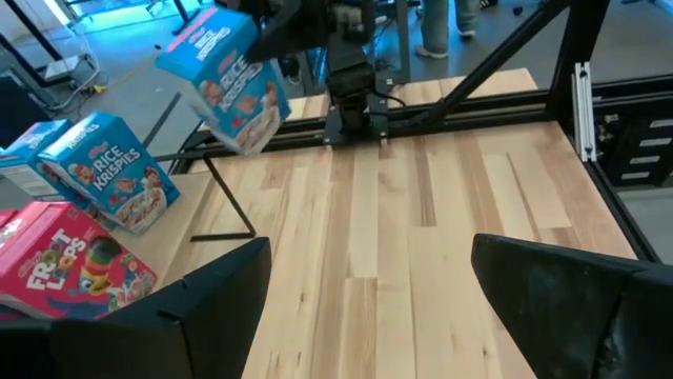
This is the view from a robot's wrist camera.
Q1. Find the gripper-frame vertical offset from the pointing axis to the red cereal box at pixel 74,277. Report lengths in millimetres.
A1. Go 101 millimetres down.

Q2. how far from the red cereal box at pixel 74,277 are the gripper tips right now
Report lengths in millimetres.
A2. I estimate 280 millimetres.

